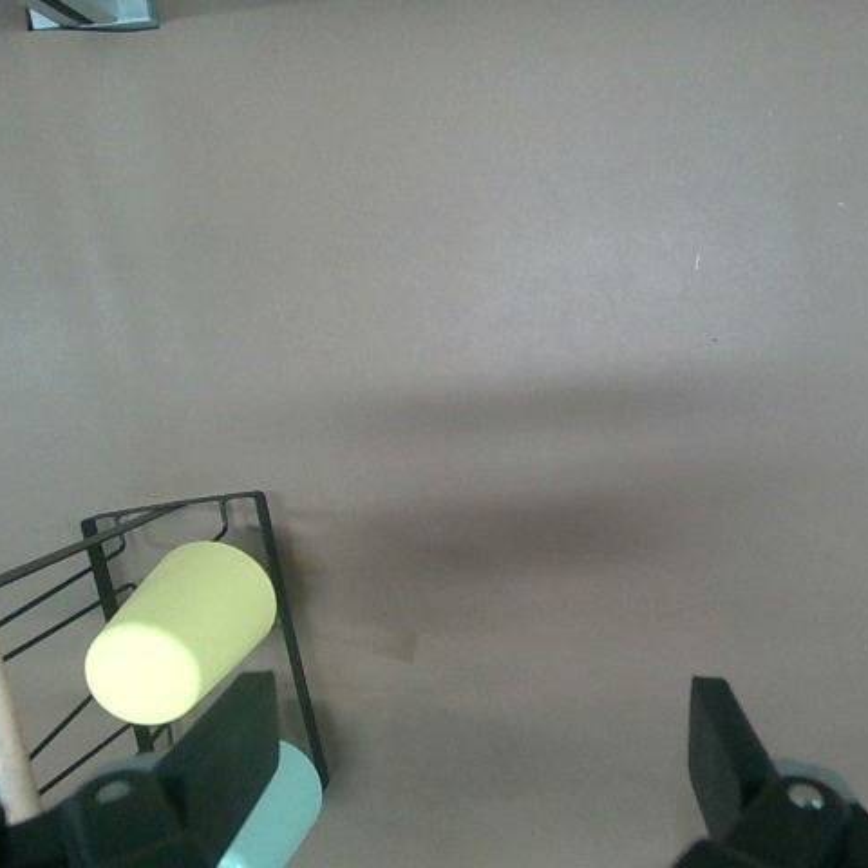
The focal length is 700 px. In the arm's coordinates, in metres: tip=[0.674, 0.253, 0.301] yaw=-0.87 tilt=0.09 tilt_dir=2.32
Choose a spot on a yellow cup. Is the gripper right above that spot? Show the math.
Yellow cup: at (199, 613)
Where the gripper would land: (555, 471)
Offset right in the picture ≈ -0.179 m
Offset up in the picture ≈ -0.053 m
Picture right, in the arm's axes = (cos(yaw), sin(yaw)) = (cos(-0.87), sin(-0.87)) = (0.645, -0.764)
Picture up, in the arm's axes = (-sin(yaw), cos(yaw)) = (0.764, 0.645)
Move = offset right * picture right + offset up * picture up = -0.179 * (0.645, -0.764) + (-0.053) * (0.764, 0.645) = (-0.156, 0.103) m
Target = tip + move = (0.674, 0.253) + (-0.156, 0.103) = (0.518, 0.356) m
Distance to move = sqrt((-0.156)^2 + 0.103^2) = 0.187 m
Lined up (within 0.02 m)? 0.187 >= 0.02, so no
